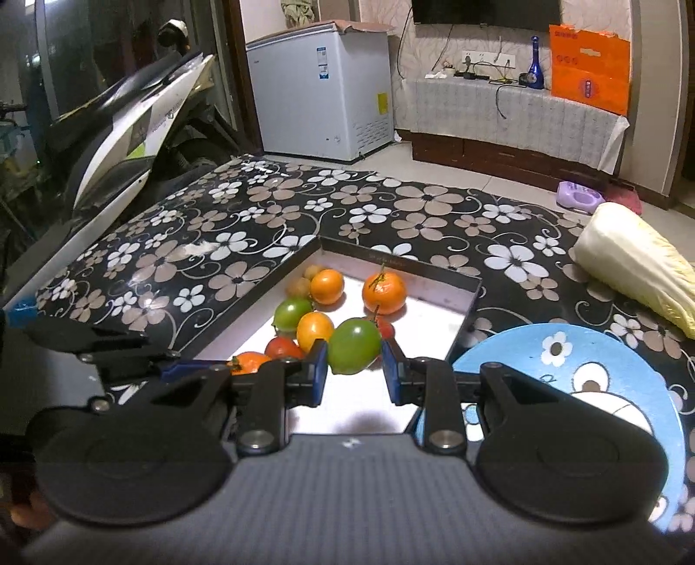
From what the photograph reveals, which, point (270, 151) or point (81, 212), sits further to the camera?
point (270, 151)

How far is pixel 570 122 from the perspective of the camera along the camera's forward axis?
1171 mm

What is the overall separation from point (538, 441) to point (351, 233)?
37.6 cm

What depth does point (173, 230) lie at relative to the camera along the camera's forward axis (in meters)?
0.482

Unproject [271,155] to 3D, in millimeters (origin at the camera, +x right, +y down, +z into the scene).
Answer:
(-599, -821, 2221)

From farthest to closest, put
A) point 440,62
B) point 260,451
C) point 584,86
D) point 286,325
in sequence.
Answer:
1. point 440,62
2. point 584,86
3. point 286,325
4. point 260,451

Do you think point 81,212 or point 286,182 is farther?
point 81,212

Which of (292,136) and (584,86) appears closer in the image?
(584,86)

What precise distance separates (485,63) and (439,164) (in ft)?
2.456

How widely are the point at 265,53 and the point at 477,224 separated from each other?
2.024 meters

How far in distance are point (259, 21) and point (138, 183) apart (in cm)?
172.6

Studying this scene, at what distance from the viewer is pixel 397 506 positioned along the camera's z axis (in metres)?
0.040

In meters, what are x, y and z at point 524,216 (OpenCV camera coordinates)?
(0.244, -0.073, 0.409)

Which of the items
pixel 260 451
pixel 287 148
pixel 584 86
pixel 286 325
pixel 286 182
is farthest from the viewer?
pixel 287 148

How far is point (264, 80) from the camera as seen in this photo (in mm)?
1874

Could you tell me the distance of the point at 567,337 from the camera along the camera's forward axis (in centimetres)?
20.9

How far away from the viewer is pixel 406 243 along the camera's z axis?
38.4 cm

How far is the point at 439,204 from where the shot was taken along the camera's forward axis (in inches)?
17.95

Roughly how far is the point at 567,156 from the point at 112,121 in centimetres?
195.8

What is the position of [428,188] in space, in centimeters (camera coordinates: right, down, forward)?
(12.3, -12.8, 50.3)

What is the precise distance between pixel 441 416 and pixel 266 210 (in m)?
0.477

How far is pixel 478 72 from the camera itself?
5.346 ft

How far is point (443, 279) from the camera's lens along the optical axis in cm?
27.4
